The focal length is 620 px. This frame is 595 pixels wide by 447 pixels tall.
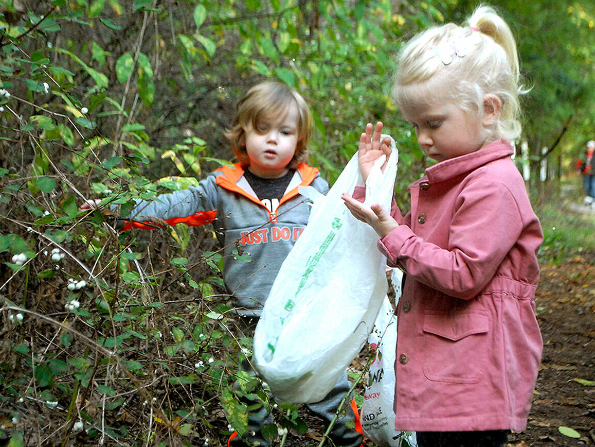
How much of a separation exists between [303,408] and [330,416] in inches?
20.7

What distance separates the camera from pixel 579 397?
3332 mm

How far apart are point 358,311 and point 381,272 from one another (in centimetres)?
17

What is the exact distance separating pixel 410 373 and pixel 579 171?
63.0 ft

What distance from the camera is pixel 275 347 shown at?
202 cm

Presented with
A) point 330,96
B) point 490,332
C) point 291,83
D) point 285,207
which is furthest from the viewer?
point 330,96

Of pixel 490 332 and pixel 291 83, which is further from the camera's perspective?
pixel 291 83

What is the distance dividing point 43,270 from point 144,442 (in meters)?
0.66

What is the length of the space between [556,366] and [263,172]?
2272 mm

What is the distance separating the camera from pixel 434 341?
1908mm

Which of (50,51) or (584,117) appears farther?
(584,117)

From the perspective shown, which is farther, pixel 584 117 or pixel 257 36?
pixel 584 117

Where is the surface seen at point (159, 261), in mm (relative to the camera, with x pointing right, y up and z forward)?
(-622, -171, 2789)

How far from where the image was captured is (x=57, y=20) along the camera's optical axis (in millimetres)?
3171

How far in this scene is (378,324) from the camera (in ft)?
8.53

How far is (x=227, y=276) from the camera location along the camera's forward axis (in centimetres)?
272

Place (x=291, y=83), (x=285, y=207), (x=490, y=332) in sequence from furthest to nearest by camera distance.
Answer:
(x=291, y=83)
(x=285, y=207)
(x=490, y=332)

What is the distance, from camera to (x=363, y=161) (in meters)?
2.29

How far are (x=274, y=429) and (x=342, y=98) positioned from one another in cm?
417

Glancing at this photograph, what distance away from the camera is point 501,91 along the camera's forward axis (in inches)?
78.7

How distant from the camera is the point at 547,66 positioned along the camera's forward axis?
9627mm

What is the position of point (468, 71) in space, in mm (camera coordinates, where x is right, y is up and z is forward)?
(535, 474, 1942)

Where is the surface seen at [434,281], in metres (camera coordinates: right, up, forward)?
(0.40, -0.17, 1.81)
